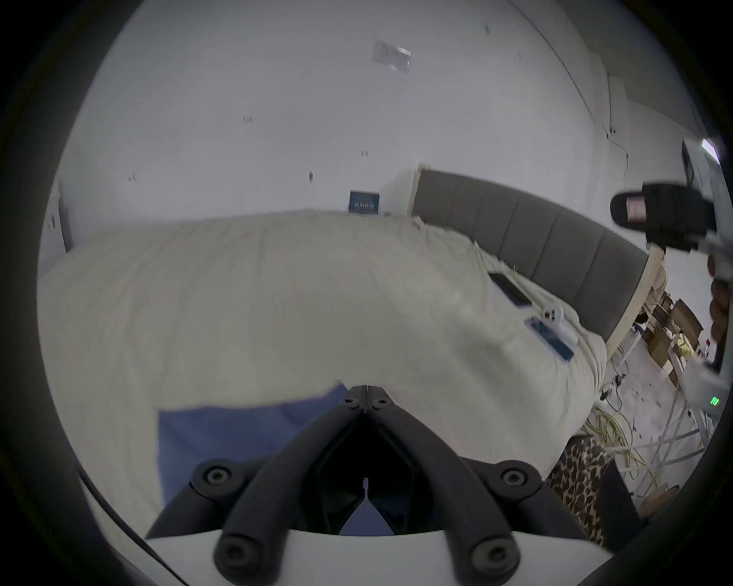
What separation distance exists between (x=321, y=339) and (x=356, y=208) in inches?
39.41

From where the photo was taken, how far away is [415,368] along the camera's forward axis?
29.3 cm

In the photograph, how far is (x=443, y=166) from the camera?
1198 millimetres

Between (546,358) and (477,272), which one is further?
(477,272)

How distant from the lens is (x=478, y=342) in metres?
0.360

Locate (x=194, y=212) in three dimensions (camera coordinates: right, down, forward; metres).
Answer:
(-0.846, -0.400, 0.792)

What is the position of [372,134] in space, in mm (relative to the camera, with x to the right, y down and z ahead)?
(30, -847, 945)

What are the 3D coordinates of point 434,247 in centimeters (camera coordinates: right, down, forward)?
(24.1, -16.7, 73.8)

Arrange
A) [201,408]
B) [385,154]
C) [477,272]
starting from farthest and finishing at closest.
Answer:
1. [385,154]
2. [477,272]
3. [201,408]

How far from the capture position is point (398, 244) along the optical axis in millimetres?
701

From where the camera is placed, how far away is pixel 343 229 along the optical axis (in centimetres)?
75.9

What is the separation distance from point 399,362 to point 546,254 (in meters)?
0.600

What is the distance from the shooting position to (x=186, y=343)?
240 mm

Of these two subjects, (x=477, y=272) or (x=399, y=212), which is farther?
(x=399, y=212)

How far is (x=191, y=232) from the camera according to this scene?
0.602m

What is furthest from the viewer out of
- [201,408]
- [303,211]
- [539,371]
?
[303,211]

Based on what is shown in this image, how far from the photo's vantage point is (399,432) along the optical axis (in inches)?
2.63

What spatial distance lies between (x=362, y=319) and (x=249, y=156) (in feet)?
3.177

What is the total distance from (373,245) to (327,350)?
433 millimetres

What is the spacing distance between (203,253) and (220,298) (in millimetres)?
245

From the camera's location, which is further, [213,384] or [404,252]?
[404,252]

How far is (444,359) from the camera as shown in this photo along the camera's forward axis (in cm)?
31.5

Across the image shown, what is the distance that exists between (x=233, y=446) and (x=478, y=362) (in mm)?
362
